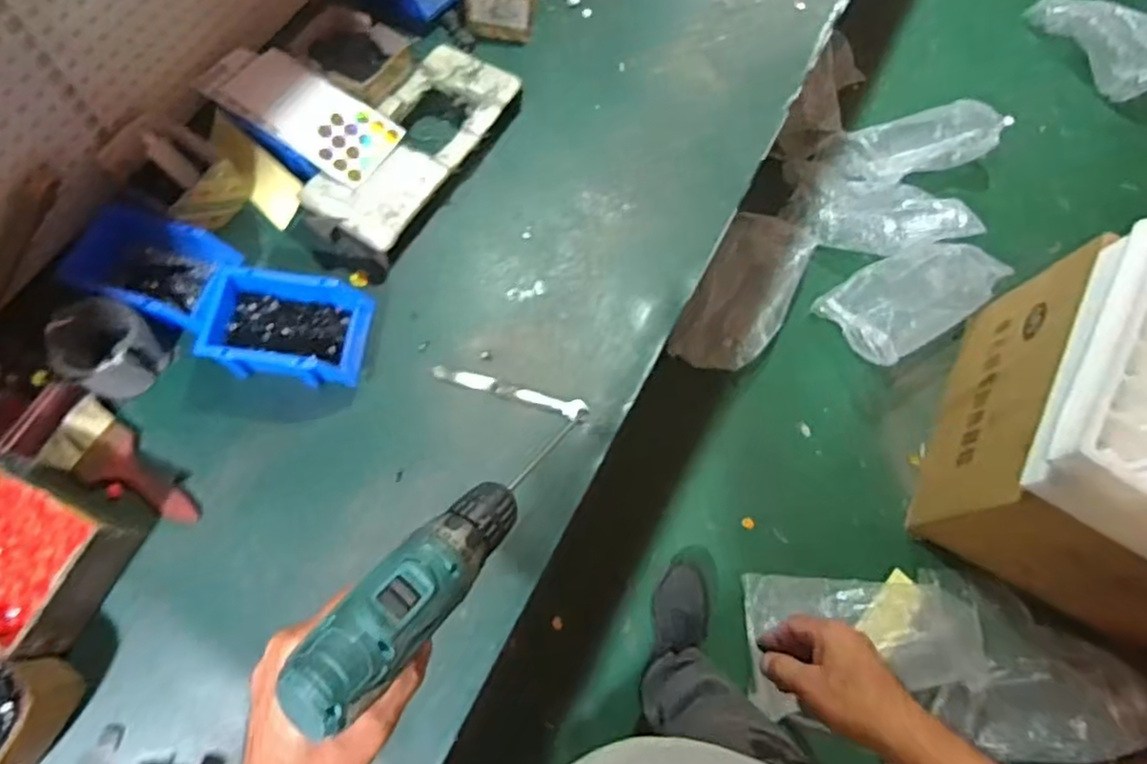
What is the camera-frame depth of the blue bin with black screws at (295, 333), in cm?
81.1
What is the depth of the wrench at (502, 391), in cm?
82.2
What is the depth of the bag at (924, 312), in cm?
156.7
